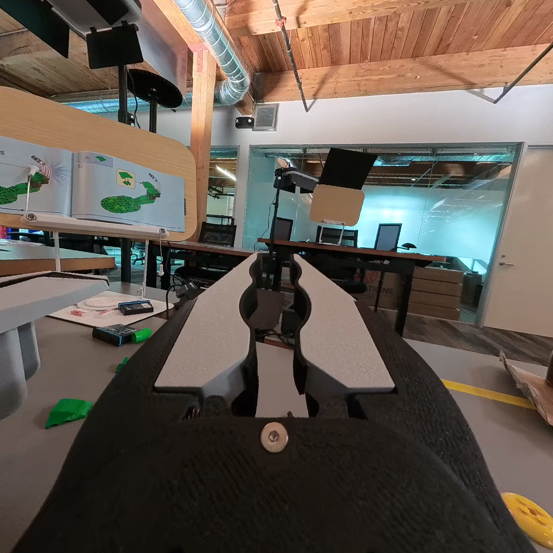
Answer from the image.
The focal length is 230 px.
What distance is point <404, 85> from the camera at? 3.12 m
which is deeper point <104, 255> or point <391, 371> Point <104, 255>
Which is nearest the camera out of point <97, 221> and point <509, 94>? Point <97, 221>
Please tell me the depth of point <478, 24> as seen from the camera. 2.54 m
Judging from the image, how far is point <478, 24> from point <509, 94>? 0.93 m
